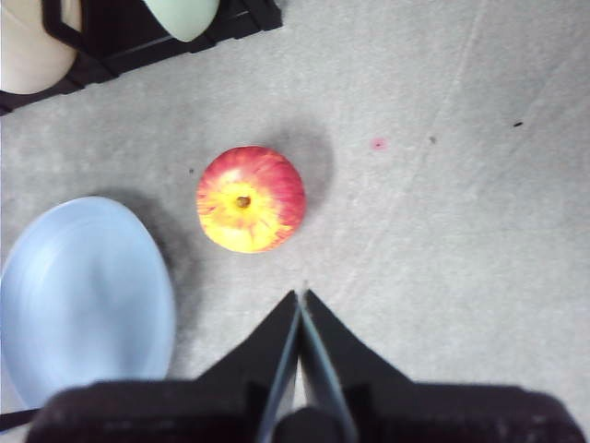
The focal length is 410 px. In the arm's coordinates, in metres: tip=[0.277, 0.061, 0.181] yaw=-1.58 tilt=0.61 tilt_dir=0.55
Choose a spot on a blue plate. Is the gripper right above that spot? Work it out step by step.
Blue plate: at (84, 295)
Spot straight below the gripper: (385, 288)
Error right in the image ~ -0.279 m
Error up in the image ~ -0.012 m
Image right, in the arm's axes = (cos(yaw), sin(yaw)) = (cos(-1.58), sin(-1.58)) = (-0.009, -1.000)
Image up, in the arm's axes = (-sin(yaw), cos(yaw)) = (1.000, -0.009)
Move = error right * image right + error up * image up = -0.279 * (-0.009, -1.000) + (-0.012) * (1.000, -0.009) = (-0.009, 0.279) m
Target = tip + move = (0.277, 0.061) + (-0.009, 0.279) = (0.268, 0.340) m
Length of the move = sqrt((-0.009)**2 + 0.279**2) = 0.279 m
Lined up (within 0.02 m)? 0.279 >= 0.02, so no
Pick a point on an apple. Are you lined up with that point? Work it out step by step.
Apple: at (250, 198)
Spot straight below the gripper: (385, 288)
Error right in the image ~ -0.078 m
Error up in the image ~ 0.058 m
Image right, in the arm's axes = (cos(yaw), sin(yaw)) = (cos(-1.58), sin(-1.58)) = (-0.009, -1.000)
Image up, in the arm's axes = (-sin(yaw), cos(yaw)) = (1.000, -0.009)
Move = error right * image right + error up * image up = -0.078 * (-0.009, -1.000) + 0.058 * (1.000, -0.009) = (0.059, 0.077) m
Target = tip + move = (0.277, 0.061) + (0.059, 0.077) = (0.336, 0.138) m
Length of the move = sqrt(0.059**2 + 0.077**2) = 0.097 m
Lined up (within 0.02 m)? 0.097 >= 0.02, so no
